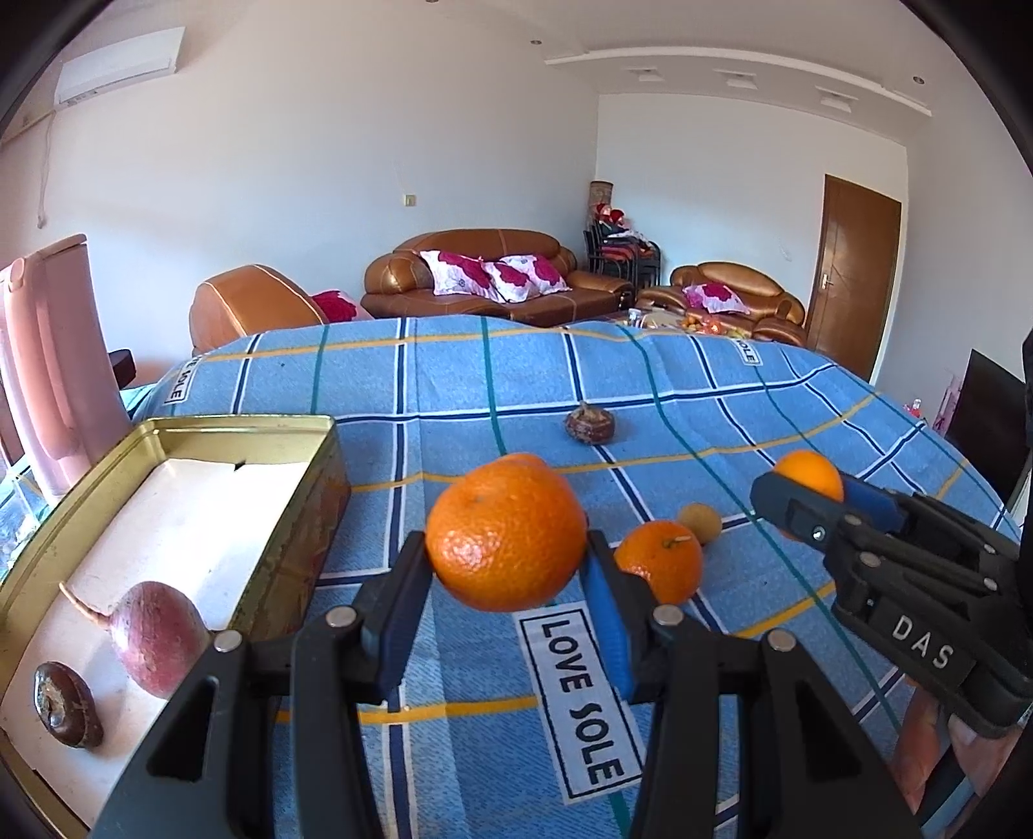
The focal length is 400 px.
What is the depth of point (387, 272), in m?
2.278
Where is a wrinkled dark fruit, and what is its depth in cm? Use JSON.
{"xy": [589, 423], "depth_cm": 30.2}
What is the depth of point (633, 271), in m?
3.471
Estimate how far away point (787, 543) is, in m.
0.209
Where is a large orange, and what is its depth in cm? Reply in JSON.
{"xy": [805, 467], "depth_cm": 12.2}
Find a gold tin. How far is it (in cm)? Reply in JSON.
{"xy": [270, 610], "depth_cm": 13.2}
